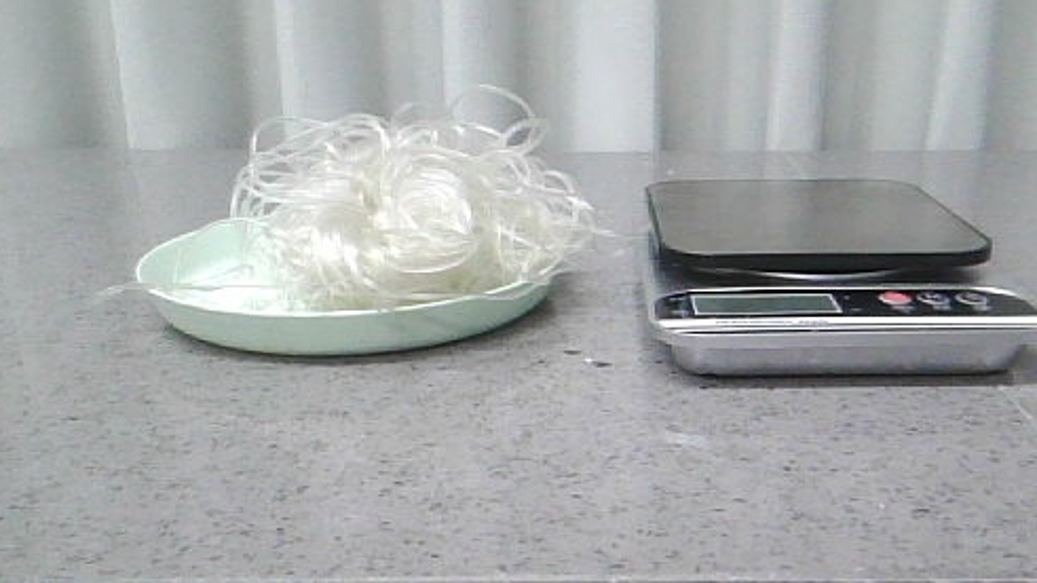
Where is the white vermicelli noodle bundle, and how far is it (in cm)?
(453, 197), 39.6 cm
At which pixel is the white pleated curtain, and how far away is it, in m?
(51, 39), 0.860 m
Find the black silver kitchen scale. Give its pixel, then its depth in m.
(757, 277), 0.420 m
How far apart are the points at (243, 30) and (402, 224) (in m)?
0.621
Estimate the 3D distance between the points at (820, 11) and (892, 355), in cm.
54.7
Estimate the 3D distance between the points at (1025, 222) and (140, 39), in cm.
75.9
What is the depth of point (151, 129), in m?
0.843
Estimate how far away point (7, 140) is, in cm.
85.3
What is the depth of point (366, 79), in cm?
87.4
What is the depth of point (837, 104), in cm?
88.5
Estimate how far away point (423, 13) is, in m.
0.868
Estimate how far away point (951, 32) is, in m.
0.815
